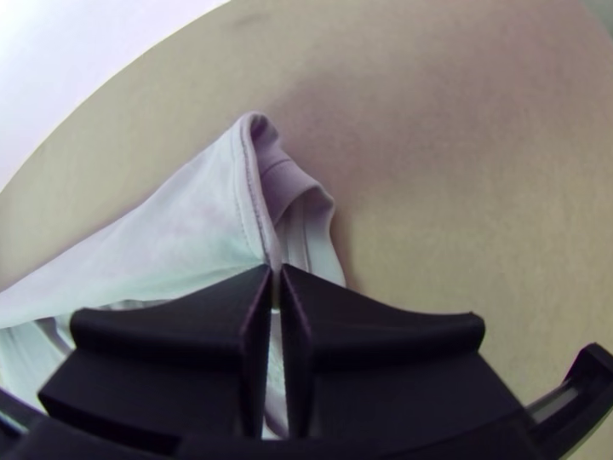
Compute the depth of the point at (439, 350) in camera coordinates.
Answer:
1.7 inches
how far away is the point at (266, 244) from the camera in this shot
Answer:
4.3 inches
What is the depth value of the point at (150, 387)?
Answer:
1.3 inches
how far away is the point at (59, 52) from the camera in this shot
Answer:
6.6 inches
